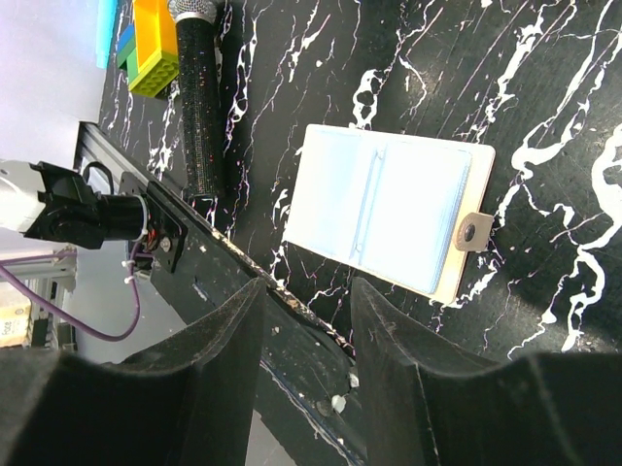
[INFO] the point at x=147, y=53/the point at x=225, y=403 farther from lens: The point at x=147, y=53.
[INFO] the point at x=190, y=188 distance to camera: 0.406 m.
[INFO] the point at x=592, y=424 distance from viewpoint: 0.030 m.
